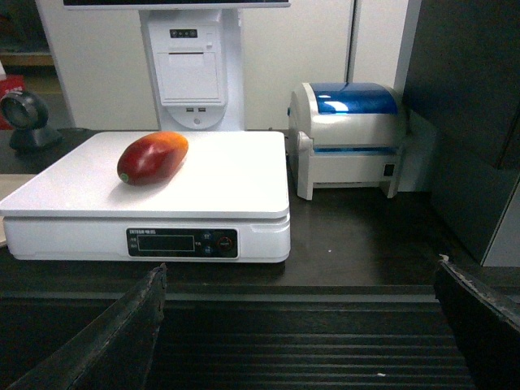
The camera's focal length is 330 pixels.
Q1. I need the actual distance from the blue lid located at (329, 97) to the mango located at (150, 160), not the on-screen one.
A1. Around 28.7 cm.

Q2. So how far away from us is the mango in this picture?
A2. 39.4 cm.

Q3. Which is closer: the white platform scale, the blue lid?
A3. The white platform scale, it seems.

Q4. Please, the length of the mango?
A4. Roughly 9.6 cm at its longest.

